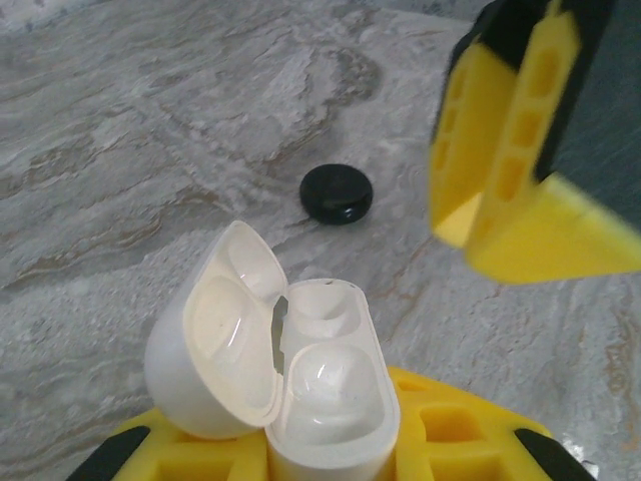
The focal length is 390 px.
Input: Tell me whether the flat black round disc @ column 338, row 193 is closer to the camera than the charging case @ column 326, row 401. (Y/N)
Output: N.
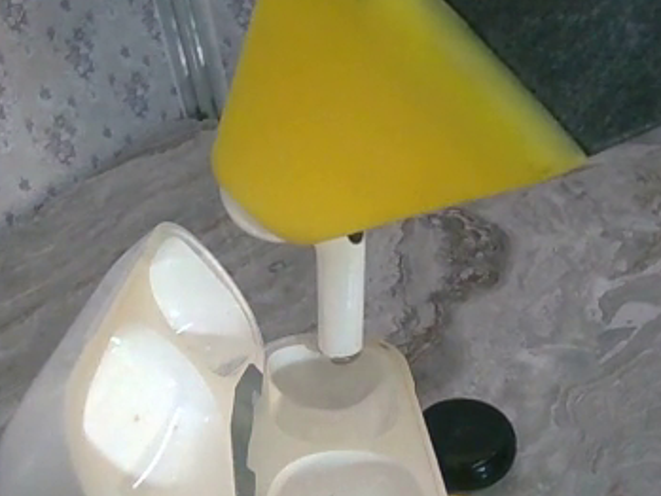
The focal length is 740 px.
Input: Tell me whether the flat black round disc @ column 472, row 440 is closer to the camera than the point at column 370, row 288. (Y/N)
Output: Y.
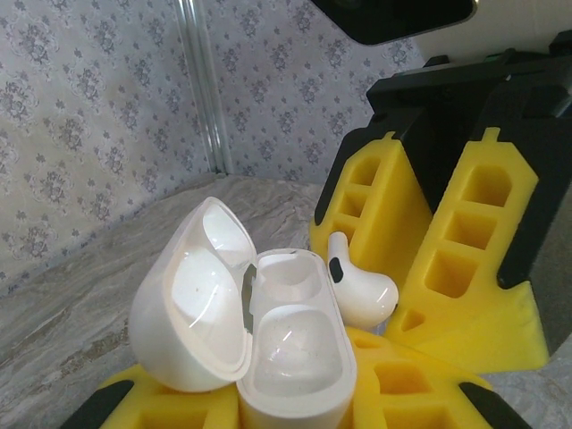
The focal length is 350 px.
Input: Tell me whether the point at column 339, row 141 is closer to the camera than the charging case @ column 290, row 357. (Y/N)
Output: N.
